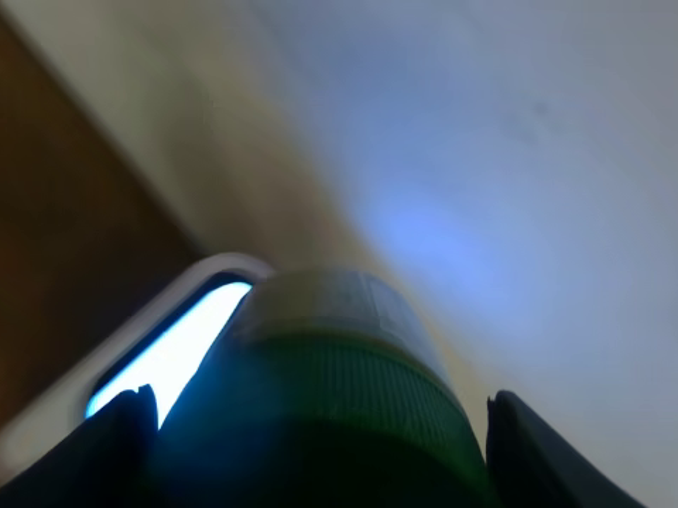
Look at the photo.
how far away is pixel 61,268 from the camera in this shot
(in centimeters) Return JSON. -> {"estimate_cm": 23.5}
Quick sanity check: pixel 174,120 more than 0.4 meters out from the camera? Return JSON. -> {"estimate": false}
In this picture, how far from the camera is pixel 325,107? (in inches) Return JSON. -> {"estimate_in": 7.1}
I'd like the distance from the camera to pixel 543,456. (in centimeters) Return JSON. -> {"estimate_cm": 6.9}
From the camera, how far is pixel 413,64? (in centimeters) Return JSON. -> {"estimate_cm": 15.2}
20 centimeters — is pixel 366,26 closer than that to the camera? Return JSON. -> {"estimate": true}
